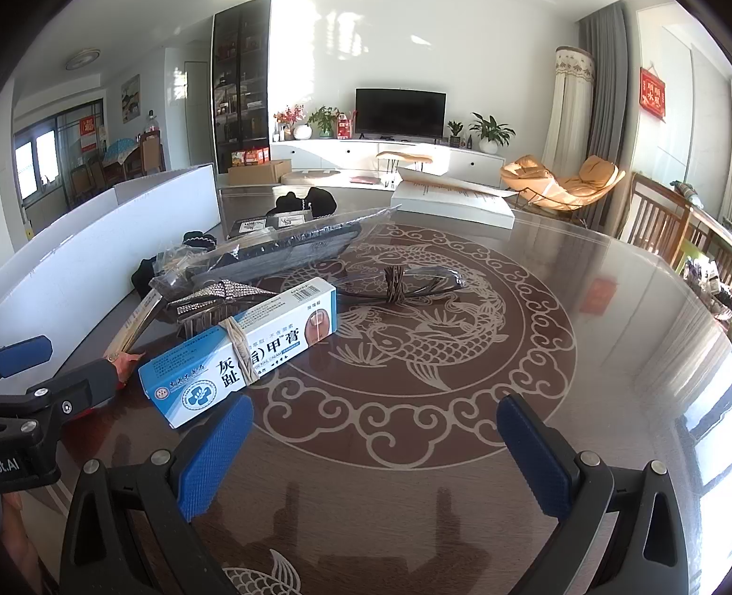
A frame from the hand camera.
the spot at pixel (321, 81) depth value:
247.4 cm
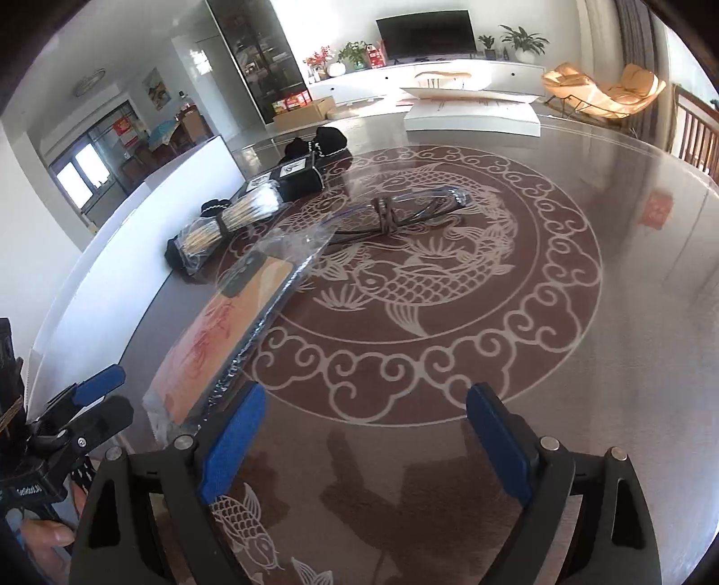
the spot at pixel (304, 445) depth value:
14.3 cm
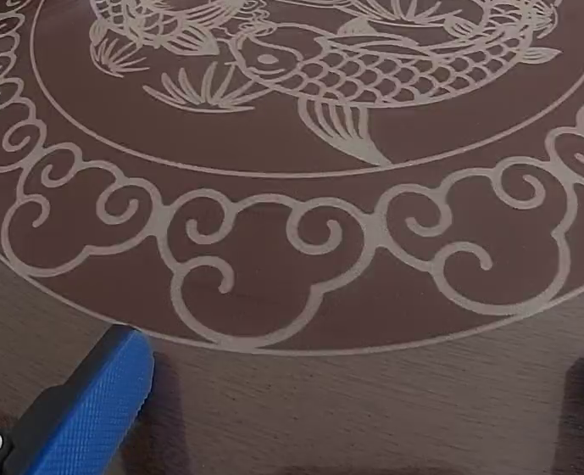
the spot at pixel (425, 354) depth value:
11.5 cm
